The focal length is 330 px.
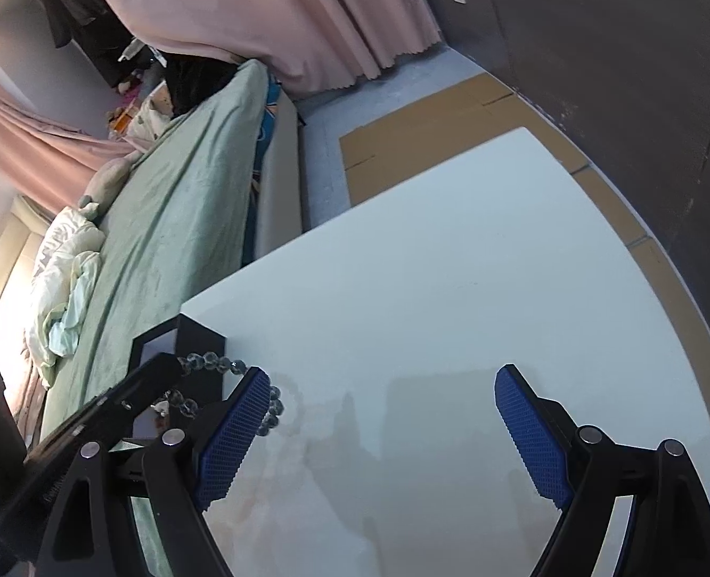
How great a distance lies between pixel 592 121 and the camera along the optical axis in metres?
0.553

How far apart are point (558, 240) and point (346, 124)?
1.320 metres

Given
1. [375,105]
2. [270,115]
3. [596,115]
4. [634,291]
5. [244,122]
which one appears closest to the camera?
[634,291]

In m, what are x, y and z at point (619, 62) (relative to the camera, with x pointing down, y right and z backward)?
(-0.415, 0.472, -0.336)

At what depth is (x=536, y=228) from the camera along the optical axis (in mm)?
200

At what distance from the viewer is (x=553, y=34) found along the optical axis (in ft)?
1.583

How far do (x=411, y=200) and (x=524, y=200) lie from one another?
3.81 inches

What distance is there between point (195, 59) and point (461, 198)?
146.5cm

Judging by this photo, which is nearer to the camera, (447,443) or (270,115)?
(447,443)

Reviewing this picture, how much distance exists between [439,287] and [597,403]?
0.131 meters

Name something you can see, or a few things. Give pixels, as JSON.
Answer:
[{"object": "bracelet", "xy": [204, 363]}]

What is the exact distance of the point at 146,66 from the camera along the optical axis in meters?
1.694

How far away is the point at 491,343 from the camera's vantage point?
0.185 meters

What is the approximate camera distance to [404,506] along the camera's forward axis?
16.4 cm

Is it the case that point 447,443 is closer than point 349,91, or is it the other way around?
point 447,443

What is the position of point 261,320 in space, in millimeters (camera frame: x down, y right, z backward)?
(30, -87, -297)

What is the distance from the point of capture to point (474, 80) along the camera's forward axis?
3.434 ft

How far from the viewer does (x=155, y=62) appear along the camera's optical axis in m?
1.607
